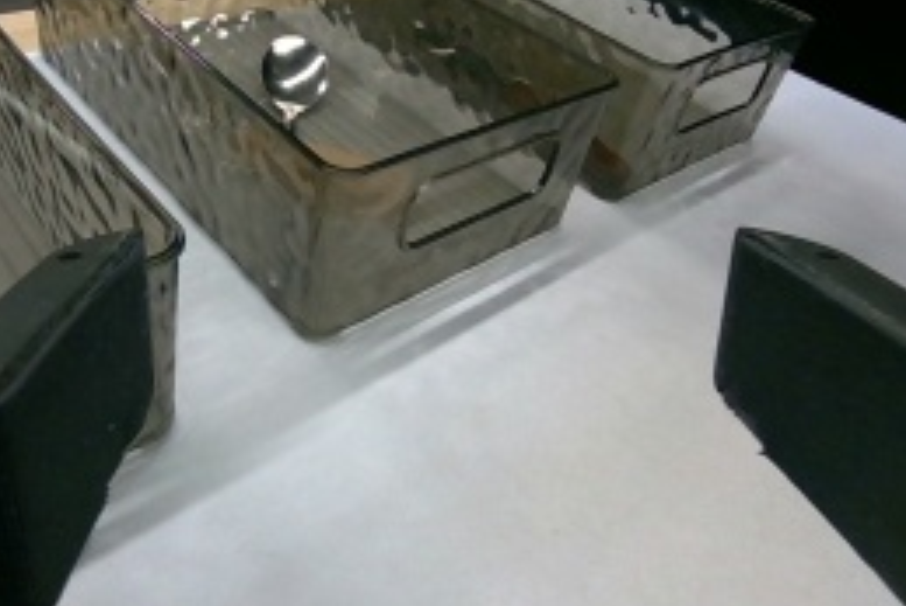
Teleop here, how wide is the spoon at column 292, row 68 so I can set the jaws? [cm]

3.6 cm

